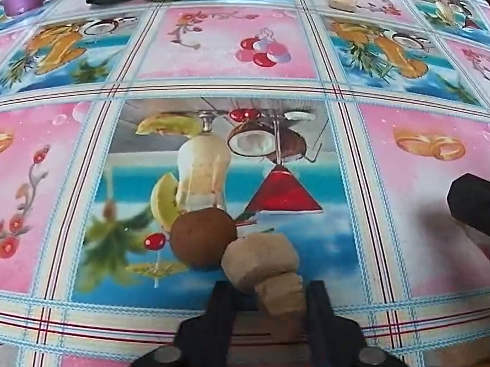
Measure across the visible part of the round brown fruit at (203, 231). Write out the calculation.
Real size ~ 2.4 cm
Opposite edges: (184, 263), (217, 209)
Apparent size = sqrt((217 - 184)**2 + (263 - 209)**2) = 63 px
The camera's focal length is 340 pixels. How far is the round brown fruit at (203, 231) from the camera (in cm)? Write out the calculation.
Depth = focal length * real size / apparent size = 340 * 2.4 / 63 = 13.0 cm
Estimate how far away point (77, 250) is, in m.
0.133
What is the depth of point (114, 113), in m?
0.182
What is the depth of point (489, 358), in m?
0.118
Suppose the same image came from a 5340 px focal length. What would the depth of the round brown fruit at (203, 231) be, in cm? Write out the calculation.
Depth = focal length * real size / apparent size = 5340 * 2.4 / 63 = 203.4 cm
